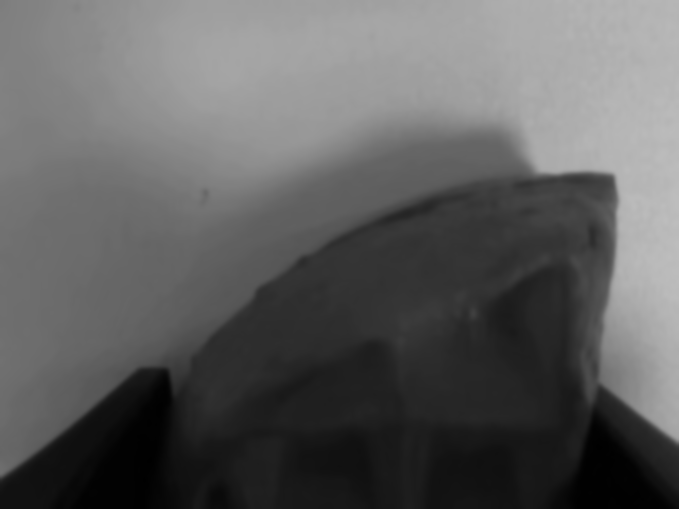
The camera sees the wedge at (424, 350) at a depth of 8.0 cm.
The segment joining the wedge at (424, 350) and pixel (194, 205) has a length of 5.1 cm.
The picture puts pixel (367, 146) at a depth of 10.7 cm.
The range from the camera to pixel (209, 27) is 10.3 cm.
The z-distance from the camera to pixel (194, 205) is 11.1 cm.
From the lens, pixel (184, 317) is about 11.6 cm away.
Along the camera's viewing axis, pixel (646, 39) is 10.0 cm out.
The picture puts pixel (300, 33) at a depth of 10.2 cm.
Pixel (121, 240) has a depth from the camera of 11.3 cm.
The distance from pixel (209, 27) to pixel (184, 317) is 5.0 cm.
